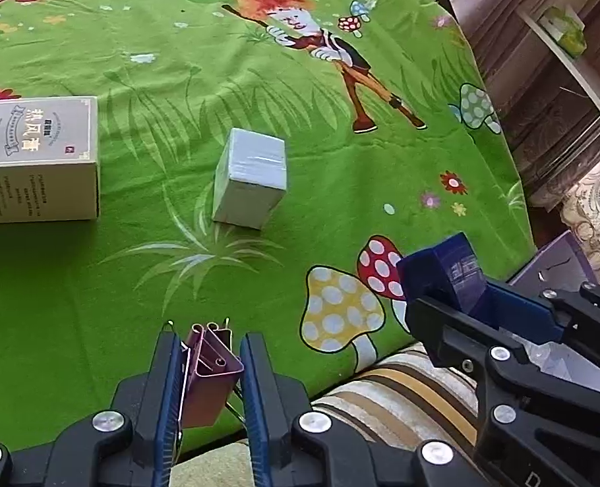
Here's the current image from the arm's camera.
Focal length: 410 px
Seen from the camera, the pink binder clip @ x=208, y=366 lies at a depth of 4 inches.
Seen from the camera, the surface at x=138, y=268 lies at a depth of 8 inches.
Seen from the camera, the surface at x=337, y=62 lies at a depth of 16 inches.
